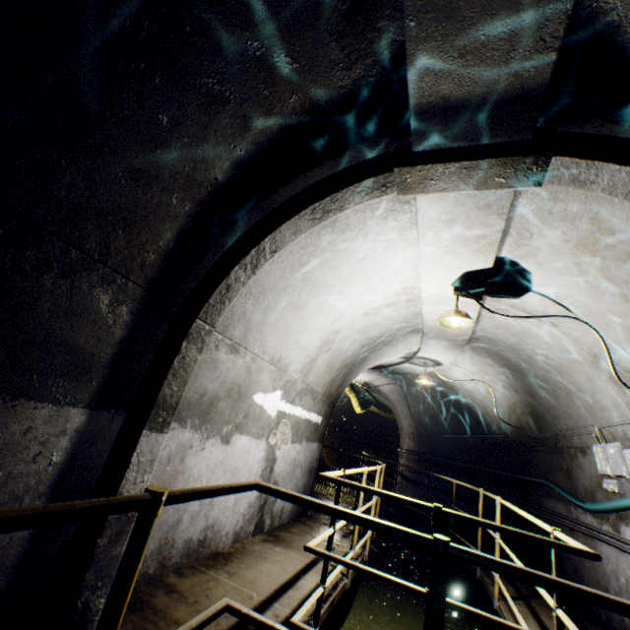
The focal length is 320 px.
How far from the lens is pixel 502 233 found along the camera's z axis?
130 inches

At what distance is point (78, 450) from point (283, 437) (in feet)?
10.6

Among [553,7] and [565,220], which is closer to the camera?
[553,7]

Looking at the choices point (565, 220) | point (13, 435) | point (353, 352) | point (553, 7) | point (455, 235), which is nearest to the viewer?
point (553, 7)

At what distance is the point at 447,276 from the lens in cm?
407

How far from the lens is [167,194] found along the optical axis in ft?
7.23

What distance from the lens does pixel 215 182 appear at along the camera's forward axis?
93.4 inches

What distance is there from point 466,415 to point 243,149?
9.12 m

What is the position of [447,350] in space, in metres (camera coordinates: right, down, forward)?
(2.85, 0.77, 6.77)

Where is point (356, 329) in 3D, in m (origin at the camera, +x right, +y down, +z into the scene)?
(0.74, 0.25, 5.56)

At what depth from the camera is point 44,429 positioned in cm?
194

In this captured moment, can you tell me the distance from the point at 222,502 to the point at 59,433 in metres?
2.29

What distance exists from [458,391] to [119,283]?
8.73m

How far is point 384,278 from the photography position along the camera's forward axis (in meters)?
4.43

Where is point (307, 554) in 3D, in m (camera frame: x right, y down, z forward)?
(-0.10, 3.23, 4.24)

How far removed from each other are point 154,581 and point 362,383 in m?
10.5

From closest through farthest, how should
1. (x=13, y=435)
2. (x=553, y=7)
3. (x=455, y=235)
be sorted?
(x=553, y=7) → (x=13, y=435) → (x=455, y=235)

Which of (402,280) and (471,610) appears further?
(402,280)

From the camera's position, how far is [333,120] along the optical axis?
2355 mm

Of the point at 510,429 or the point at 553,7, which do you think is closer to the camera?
the point at 553,7

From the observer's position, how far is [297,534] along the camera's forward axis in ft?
16.3

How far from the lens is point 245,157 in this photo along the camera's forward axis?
236 centimetres

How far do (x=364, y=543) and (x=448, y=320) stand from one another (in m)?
4.01
